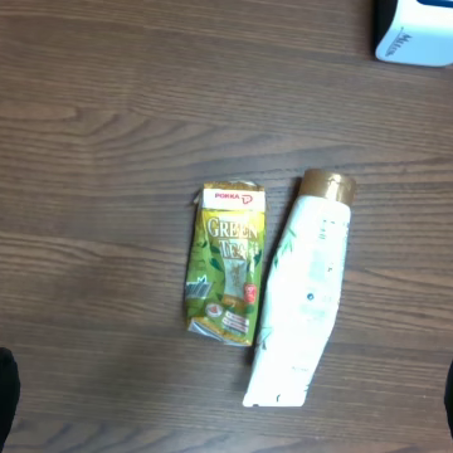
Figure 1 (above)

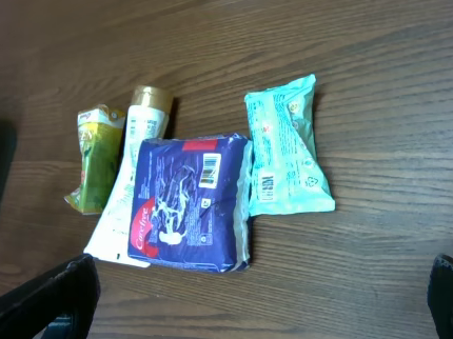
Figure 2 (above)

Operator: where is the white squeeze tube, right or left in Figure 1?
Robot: right
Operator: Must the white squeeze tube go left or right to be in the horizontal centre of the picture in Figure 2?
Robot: right
